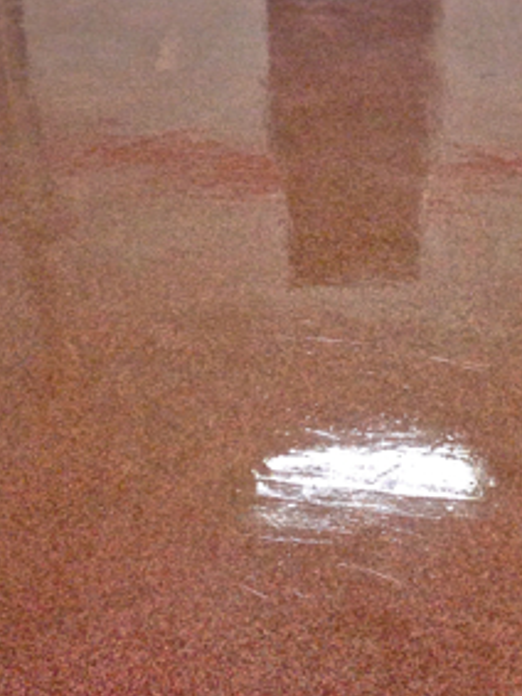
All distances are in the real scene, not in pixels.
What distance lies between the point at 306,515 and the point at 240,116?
1795 millimetres

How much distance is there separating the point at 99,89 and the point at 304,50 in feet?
2.30

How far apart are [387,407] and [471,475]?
260 mm

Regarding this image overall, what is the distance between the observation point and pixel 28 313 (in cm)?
309

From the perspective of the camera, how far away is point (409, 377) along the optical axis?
2832 millimetres

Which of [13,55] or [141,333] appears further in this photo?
[13,55]

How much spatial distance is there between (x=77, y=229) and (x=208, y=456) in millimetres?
985

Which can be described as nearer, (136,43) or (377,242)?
(377,242)

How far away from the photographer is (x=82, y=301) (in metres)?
3.12

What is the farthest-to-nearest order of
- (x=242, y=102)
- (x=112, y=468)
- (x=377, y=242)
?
(x=242, y=102) > (x=377, y=242) > (x=112, y=468)

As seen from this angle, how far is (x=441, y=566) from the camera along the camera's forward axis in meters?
2.36

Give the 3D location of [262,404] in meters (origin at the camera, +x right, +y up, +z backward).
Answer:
(0.00, -0.11, -2.77)

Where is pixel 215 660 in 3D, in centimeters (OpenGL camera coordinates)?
(-7, -47, -221)

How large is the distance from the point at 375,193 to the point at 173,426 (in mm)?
1105

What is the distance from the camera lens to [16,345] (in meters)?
2.98

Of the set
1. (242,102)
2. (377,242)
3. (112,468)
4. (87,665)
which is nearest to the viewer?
(87,665)

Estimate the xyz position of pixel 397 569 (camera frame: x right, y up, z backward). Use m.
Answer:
(0.23, -0.36, -2.36)

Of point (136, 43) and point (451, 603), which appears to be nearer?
point (451, 603)

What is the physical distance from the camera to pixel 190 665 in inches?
86.6

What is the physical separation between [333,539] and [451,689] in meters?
0.38

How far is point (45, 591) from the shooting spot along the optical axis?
235 centimetres

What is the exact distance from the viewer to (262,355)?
2.92m

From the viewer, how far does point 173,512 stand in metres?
2.50
